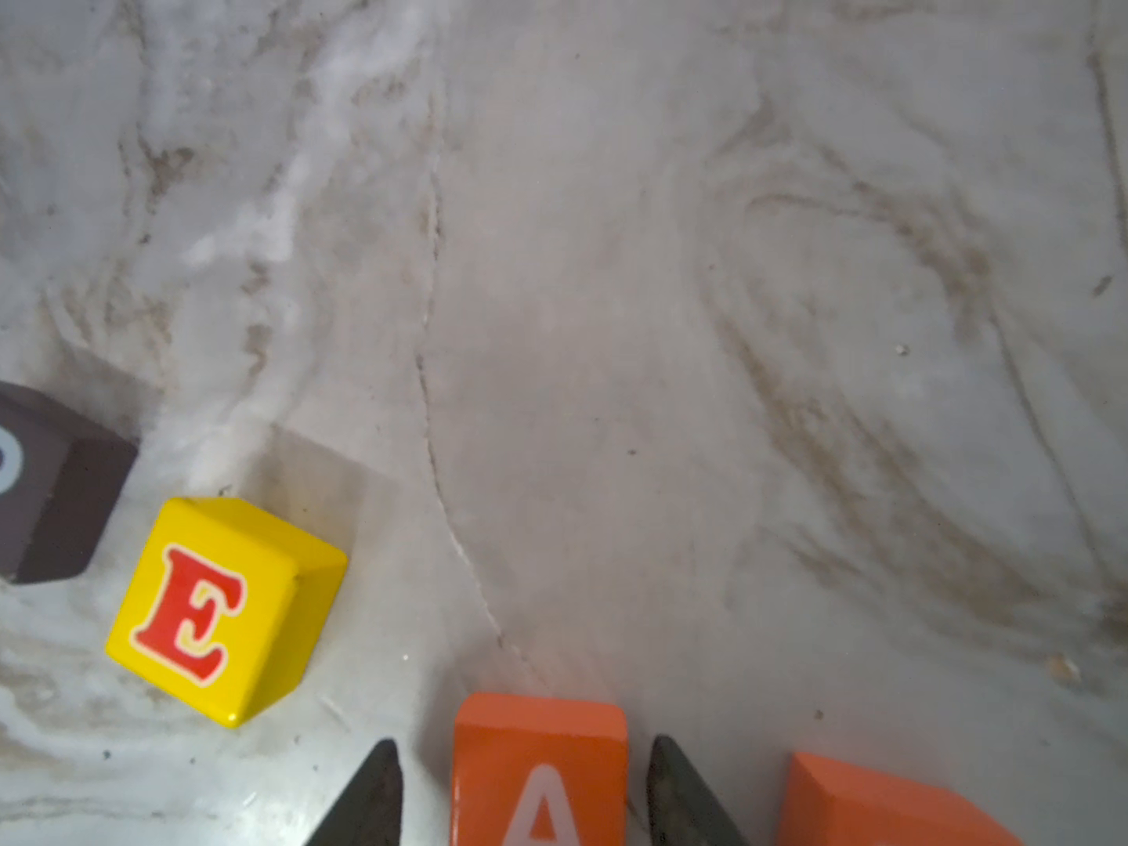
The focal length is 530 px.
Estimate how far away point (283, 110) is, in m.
0.115
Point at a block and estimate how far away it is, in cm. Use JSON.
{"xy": [539, 752], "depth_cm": 8.6}
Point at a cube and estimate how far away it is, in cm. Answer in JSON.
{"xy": [236, 582], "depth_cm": 8.9}
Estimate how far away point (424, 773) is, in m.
0.103
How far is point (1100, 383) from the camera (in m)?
0.093
